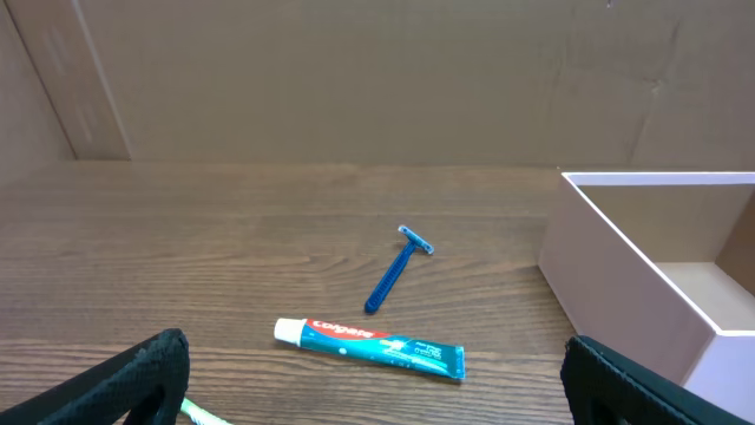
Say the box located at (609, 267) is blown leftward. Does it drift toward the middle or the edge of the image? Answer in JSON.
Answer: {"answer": "the middle"}
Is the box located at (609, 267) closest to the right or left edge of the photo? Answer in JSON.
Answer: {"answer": "right"}
